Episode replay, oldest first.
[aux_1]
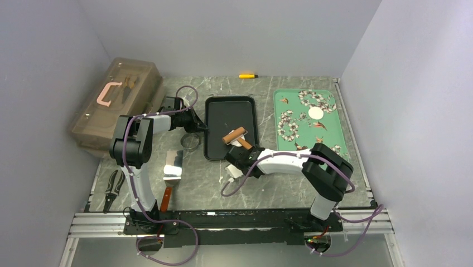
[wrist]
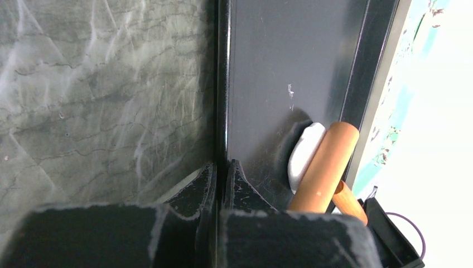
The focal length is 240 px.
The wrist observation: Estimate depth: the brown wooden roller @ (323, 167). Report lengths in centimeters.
22.5cm
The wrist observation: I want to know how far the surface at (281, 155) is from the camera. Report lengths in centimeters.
22.5cm
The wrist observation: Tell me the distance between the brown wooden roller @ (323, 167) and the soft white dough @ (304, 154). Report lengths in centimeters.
2.2cm
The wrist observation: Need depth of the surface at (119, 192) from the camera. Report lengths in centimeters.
11.8cm
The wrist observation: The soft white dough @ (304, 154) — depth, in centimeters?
23.5cm
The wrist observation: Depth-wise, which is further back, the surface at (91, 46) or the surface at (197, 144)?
the surface at (197, 144)
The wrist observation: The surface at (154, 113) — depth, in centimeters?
11.8cm
